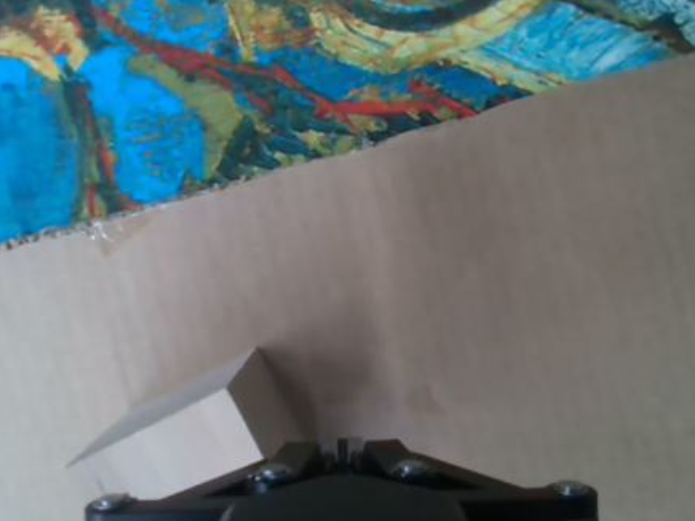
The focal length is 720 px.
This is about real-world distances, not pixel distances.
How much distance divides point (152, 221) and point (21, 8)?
9.6 cm

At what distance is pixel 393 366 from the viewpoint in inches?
11.42

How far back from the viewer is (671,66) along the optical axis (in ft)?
0.91

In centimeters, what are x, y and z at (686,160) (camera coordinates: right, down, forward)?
(13.2, -3.9, 28.0)

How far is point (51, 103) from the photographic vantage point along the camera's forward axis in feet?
0.94

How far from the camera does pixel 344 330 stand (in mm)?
289

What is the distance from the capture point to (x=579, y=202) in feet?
0.93

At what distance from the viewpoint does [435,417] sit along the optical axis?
0.29m

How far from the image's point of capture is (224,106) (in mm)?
286

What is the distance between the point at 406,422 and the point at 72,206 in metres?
0.16

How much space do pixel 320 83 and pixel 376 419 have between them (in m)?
0.14

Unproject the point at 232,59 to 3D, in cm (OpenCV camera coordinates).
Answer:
(-4.5, -7.9, 28.4)

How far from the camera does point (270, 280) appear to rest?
0.29m

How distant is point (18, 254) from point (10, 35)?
86mm

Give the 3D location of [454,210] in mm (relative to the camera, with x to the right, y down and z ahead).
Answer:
(42, -20, 284)

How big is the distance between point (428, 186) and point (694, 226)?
0.10m

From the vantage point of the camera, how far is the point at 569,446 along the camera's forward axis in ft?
0.96

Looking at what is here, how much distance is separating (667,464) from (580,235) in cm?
9.9
